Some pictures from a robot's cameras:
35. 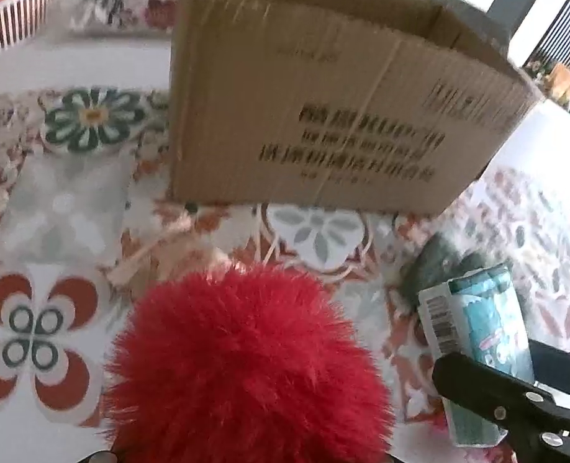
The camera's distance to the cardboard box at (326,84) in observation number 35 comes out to 7.5 inches.
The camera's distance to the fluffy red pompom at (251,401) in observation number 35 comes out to 2.5 inches.
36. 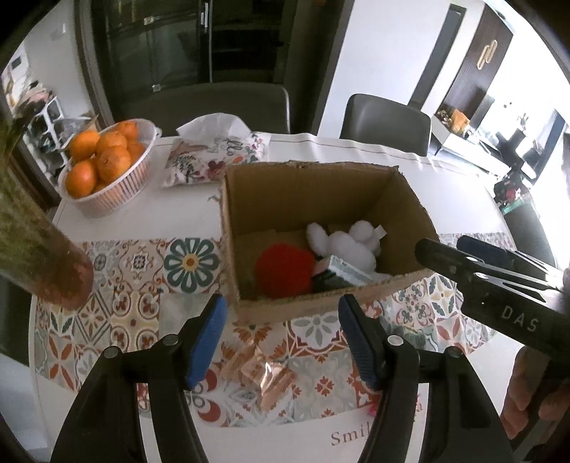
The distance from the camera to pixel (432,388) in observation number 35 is 9.2 inches.
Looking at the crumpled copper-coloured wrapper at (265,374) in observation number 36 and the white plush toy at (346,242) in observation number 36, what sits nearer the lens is the crumpled copper-coloured wrapper.
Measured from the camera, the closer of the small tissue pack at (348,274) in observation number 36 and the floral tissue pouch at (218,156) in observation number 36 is the small tissue pack.
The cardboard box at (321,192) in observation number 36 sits 11.0 inches from the camera.
